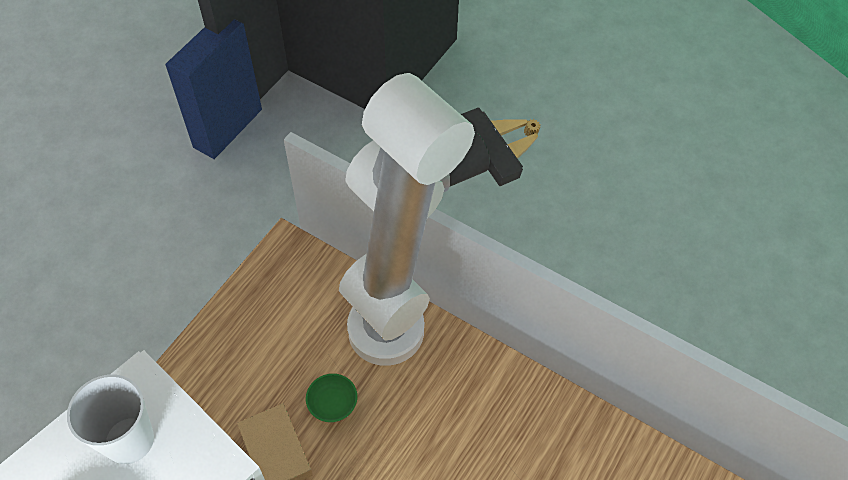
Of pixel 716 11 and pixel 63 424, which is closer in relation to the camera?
pixel 63 424

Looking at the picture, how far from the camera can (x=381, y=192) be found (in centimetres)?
120.3

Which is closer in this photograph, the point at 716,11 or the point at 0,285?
the point at 0,285

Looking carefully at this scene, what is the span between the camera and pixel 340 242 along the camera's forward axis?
5.599 feet

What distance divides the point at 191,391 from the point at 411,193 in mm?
546

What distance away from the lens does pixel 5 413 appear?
7.811 feet

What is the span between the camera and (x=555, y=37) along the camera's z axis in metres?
3.117

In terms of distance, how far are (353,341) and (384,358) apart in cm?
5.8

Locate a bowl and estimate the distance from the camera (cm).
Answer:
(331, 397), 145.0 cm

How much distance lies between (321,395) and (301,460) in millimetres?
119

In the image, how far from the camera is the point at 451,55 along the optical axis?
3.068 meters

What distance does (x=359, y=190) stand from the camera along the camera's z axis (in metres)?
1.281

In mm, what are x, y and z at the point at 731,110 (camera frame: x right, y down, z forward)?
(997, -420, 2952)

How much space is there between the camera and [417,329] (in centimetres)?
148.1

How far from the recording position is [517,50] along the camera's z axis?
3.083 m

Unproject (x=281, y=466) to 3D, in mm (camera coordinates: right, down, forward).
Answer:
(-214, 339, 1365)

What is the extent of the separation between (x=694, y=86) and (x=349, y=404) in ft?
6.606

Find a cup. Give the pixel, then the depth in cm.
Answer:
(111, 418), 104.8 cm

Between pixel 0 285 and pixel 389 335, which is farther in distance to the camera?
pixel 0 285
